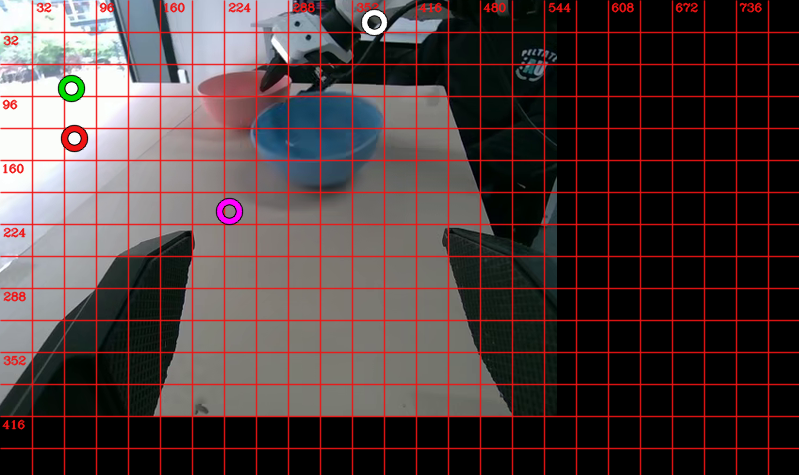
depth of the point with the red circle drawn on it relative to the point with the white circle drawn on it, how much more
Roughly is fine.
about 6 inches
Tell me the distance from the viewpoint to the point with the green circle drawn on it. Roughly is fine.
about 29 inches
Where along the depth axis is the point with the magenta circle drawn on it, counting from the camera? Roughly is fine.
about 13 inches
